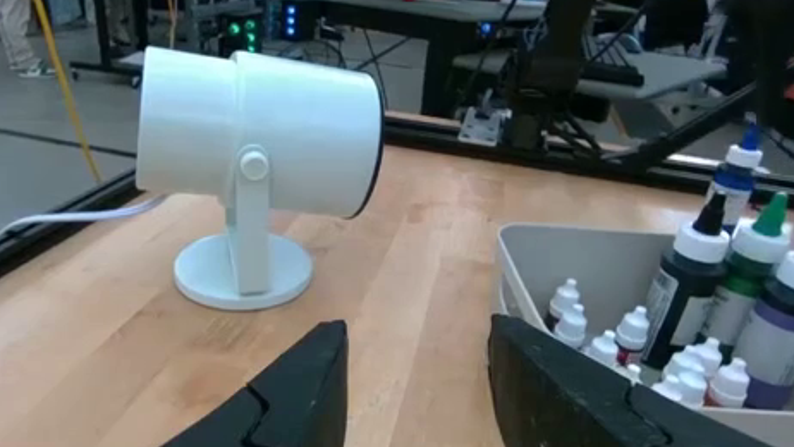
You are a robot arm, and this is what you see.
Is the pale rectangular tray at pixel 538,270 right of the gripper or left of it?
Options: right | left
right
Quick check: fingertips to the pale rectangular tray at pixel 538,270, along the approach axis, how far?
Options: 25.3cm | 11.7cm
25.3cm
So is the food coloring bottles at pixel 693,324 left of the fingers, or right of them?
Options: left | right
right
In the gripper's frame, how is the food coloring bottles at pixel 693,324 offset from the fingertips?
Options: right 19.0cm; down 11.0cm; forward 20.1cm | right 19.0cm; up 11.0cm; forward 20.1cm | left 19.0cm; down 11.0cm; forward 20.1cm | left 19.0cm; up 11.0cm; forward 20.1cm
right 19.0cm; down 11.0cm; forward 20.1cm
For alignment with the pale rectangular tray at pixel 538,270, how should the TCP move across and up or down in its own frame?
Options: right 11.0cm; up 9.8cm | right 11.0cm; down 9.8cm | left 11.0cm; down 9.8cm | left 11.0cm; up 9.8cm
right 11.0cm; down 9.8cm
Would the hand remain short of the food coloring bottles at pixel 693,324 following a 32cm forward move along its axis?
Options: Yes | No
No
